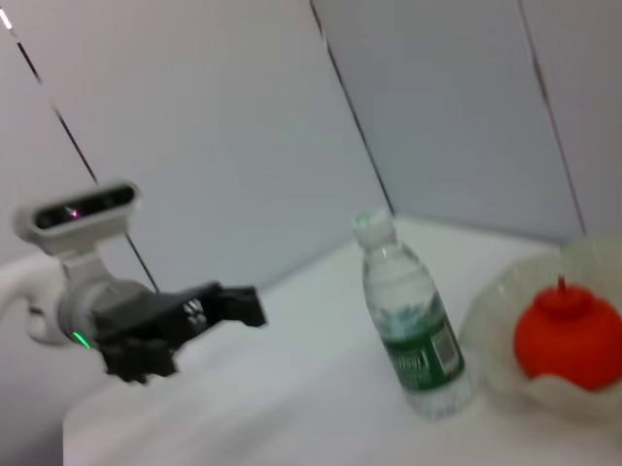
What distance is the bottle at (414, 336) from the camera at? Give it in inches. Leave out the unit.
18.6

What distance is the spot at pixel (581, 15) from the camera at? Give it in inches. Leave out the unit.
20.4

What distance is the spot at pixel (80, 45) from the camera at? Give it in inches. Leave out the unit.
31.4

